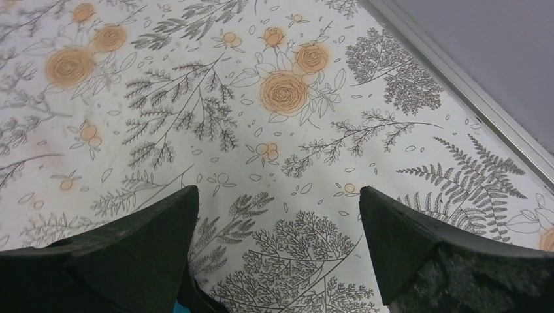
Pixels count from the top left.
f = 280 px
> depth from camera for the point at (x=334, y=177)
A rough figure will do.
About 21 centimeters.
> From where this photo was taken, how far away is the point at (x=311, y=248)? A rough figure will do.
The depth is 20 centimeters.
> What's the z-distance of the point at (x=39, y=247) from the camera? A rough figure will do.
Roughly 19 centimeters.
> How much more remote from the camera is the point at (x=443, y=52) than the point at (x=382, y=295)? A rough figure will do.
It's 13 centimeters farther away.
